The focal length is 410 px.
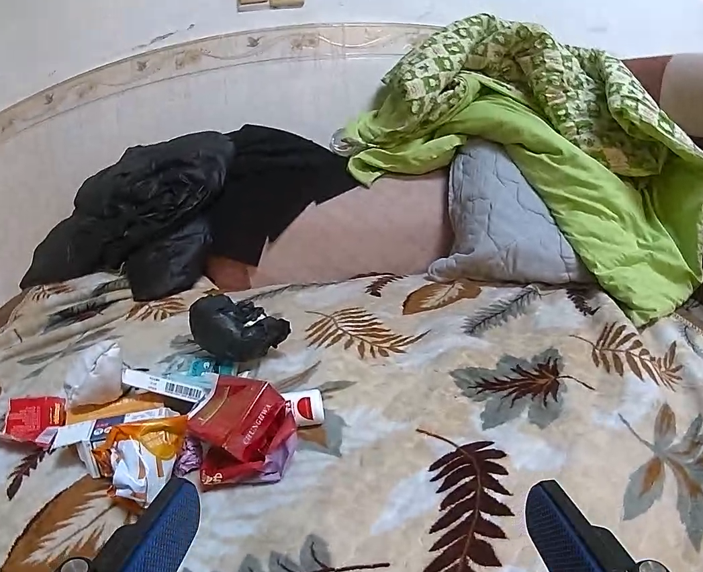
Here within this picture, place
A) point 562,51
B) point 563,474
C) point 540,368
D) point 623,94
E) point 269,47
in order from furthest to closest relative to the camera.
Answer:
point 269,47, point 562,51, point 623,94, point 540,368, point 563,474

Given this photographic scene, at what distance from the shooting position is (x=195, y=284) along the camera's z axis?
752 mm

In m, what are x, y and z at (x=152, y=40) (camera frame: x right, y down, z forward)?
(-0.530, -0.695, 0.883)

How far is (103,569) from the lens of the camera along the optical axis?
0.059 m

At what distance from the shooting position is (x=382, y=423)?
1.264ft

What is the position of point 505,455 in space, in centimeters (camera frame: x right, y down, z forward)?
(13.6, 14.4, 32.1)

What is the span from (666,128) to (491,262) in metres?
0.473

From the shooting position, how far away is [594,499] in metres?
0.254

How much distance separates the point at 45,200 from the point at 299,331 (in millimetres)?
954

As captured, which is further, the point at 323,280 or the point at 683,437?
the point at 323,280

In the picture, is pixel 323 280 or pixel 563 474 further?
pixel 323 280

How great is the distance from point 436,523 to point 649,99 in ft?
2.898

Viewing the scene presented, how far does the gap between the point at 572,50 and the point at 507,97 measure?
0.231 m

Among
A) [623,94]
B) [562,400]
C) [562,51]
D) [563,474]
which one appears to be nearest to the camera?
[563,474]

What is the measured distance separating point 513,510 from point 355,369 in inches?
10.34

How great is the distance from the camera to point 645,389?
0.381 m

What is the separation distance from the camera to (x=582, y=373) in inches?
17.00

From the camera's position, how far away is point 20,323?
67.4 centimetres

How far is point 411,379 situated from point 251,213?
52.1cm

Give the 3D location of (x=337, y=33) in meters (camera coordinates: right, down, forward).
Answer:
(-0.042, -0.687, 0.961)

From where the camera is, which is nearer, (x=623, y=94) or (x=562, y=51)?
(x=623, y=94)

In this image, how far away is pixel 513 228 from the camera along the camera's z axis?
705mm

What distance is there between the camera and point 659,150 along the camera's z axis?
2.138ft
